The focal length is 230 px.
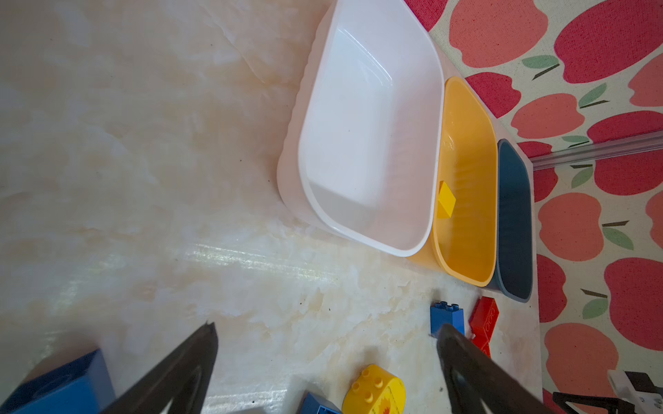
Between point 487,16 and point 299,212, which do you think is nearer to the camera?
point 299,212

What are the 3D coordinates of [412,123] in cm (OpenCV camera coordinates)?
(10.9, -9.4, 29.5)

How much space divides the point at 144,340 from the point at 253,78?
202 mm

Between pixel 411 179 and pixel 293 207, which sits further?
pixel 411 179

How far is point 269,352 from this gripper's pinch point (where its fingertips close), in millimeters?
129

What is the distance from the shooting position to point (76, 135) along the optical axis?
138 mm

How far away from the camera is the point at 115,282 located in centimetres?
14.3

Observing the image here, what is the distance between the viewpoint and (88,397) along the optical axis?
0.365ft

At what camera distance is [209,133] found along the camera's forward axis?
182mm

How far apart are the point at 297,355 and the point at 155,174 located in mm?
179

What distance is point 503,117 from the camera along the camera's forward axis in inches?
24.70

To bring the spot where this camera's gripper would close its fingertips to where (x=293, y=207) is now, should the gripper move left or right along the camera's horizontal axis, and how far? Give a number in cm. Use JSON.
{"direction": "left", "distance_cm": 2.8}

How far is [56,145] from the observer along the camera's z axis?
0.133 metres

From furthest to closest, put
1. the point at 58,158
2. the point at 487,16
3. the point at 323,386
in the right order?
the point at 487,16
the point at 323,386
the point at 58,158

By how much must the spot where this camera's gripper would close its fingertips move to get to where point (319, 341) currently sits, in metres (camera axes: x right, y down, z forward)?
(-0.006, 0.074, 0.129)

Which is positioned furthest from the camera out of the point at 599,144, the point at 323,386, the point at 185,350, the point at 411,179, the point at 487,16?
the point at 599,144

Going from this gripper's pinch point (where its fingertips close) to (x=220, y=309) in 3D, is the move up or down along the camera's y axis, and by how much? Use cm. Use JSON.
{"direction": "down", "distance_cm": 2.5}

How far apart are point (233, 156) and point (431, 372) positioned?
0.365 m

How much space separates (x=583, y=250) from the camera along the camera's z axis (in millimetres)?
640

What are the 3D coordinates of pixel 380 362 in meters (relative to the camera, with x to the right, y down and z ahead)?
(0.062, 0.172, 0.268)

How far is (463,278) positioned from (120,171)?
32.5 cm

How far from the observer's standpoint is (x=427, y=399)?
1.022 feet

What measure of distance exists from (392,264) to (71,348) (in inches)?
11.07

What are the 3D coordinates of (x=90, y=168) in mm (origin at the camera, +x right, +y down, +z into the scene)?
(-144, -20, 141)

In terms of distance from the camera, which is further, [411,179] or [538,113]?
[538,113]

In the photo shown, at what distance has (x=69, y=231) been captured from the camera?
0.133 meters

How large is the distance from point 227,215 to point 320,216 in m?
0.080
